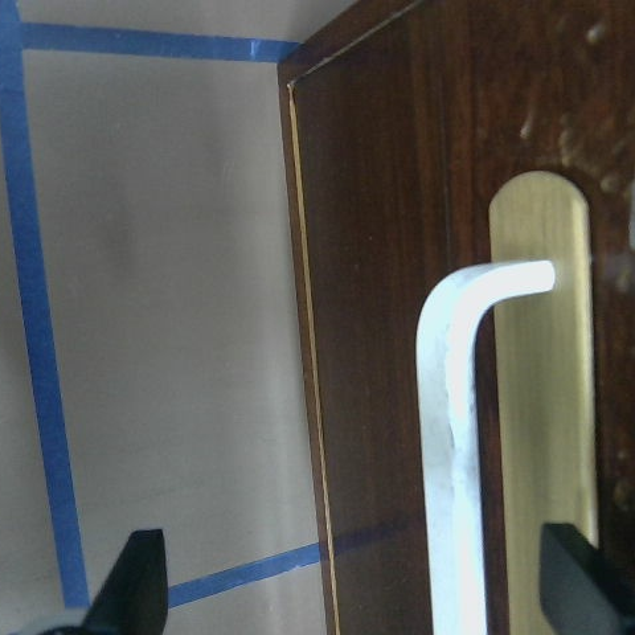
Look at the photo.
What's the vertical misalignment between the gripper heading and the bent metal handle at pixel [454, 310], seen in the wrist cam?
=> The up/down offset of the bent metal handle at pixel [454, 310] from the tool axis, in the gripper frame, is 6.2 cm up.
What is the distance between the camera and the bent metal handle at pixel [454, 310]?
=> Along the camera's viewing axis, the bent metal handle at pixel [454, 310] is 13.5 cm out.
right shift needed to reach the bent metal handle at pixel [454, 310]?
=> yes
